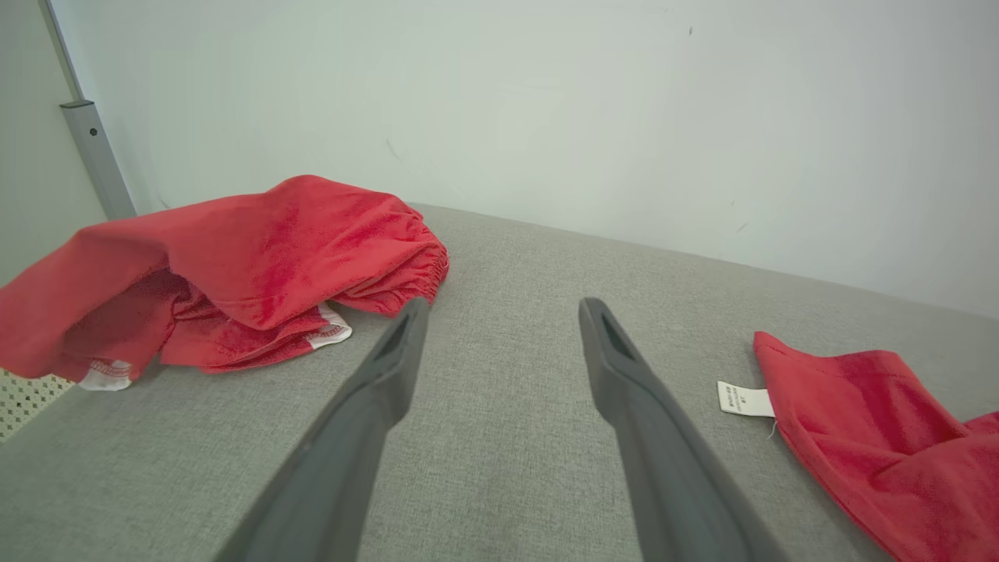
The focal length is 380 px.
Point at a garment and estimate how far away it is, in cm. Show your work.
Location: (199, 282)
Opposite edges: (198, 203), (237, 368)
Size in the image = √((237 − 198)² + (368 − 203)²) = 170 px
Actual size ≈ 9.8 cm
Distance = focal length × actual size ÷ size in the image = 380 × 9.8 ÷ 170 = 21.9 cm
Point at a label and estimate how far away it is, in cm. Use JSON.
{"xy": [744, 400], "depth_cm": 24.5}
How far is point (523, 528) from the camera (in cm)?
17.7
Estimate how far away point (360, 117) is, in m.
0.56
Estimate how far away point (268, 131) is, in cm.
58.8
